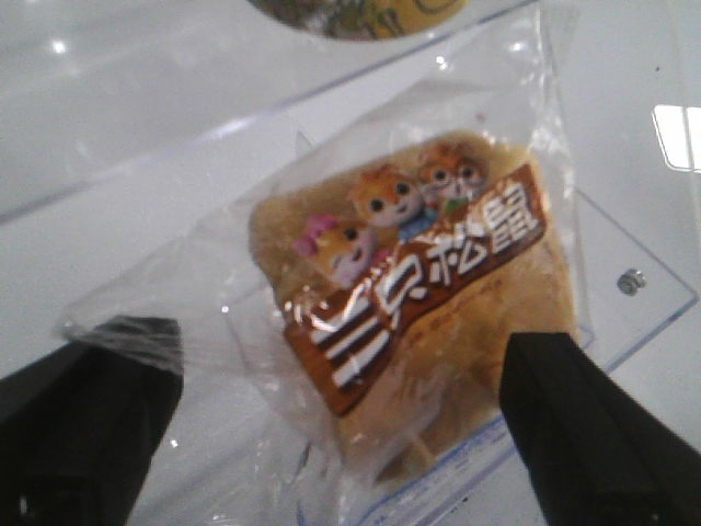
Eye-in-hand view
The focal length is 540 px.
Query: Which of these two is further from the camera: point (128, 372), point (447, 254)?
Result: point (447, 254)
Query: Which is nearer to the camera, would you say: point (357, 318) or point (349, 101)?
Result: point (357, 318)
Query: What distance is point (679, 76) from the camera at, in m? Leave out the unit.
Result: 0.42
